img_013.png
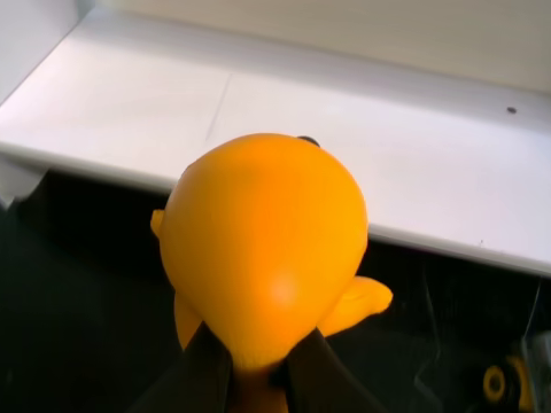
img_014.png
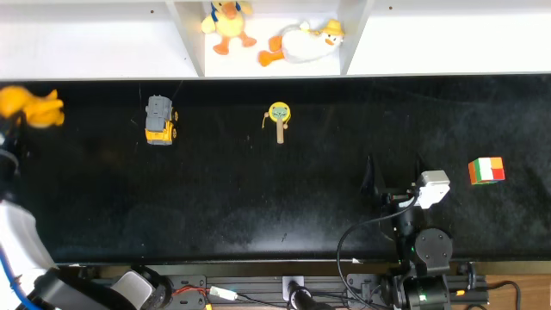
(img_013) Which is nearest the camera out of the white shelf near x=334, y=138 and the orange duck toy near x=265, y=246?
the orange duck toy

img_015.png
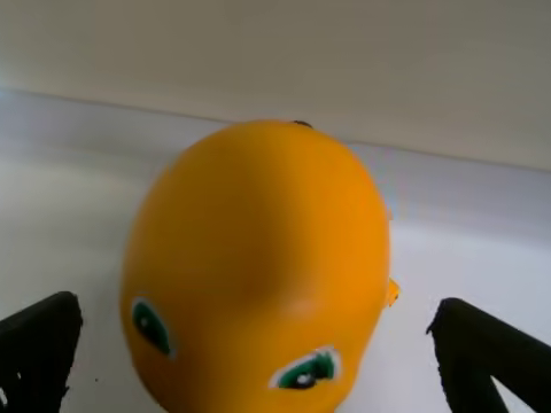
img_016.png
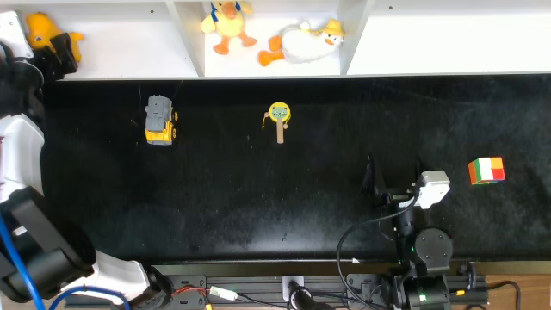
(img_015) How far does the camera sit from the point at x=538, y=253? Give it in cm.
21.6 centimetres

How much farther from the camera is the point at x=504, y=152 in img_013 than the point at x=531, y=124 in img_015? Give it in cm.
8.6 centimetres

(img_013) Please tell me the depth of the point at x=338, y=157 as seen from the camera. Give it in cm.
27.6 centimetres

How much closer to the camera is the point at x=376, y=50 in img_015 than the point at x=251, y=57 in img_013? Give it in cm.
14.1 centimetres

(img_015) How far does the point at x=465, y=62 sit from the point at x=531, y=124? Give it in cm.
5.9 centimetres

